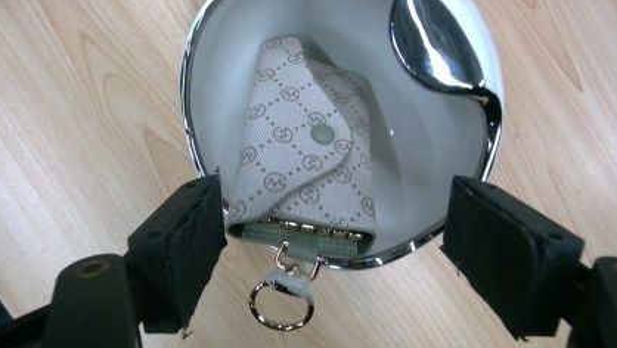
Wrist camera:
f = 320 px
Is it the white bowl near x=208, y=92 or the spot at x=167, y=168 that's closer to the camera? the white bowl near x=208, y=92
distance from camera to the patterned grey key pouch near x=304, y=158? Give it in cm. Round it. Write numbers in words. thirteen centimetres
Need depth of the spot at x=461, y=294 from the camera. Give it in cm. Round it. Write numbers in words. twenty-three centimetres
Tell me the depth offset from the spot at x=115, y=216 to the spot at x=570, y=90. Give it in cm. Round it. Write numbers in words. four centimetres
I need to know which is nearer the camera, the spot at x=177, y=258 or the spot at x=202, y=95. the spot at x=177, y=258
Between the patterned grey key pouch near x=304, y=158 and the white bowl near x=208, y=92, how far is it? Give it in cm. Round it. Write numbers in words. six centimetres
